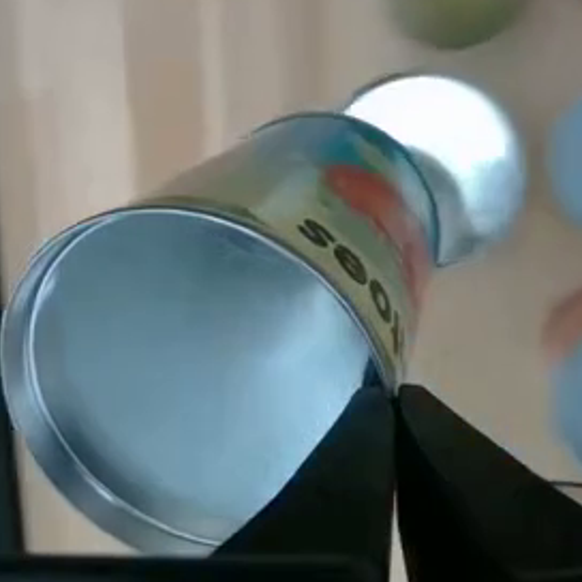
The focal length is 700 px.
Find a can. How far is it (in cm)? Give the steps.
Pixel: (215, 309)
Endpoints: (46, 472), (403, 149)
Apparent size = sqrt((403 - 46)**2 + (472 - 149)**2) = 481 px
Real size ~ 9.8 cm
Distance from the camera = focal length * real size / apparent size = 700 * 9.8 / 481 = 14.3 cm
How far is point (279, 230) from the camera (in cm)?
10.2
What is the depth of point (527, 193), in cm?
31.8
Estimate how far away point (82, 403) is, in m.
0.128
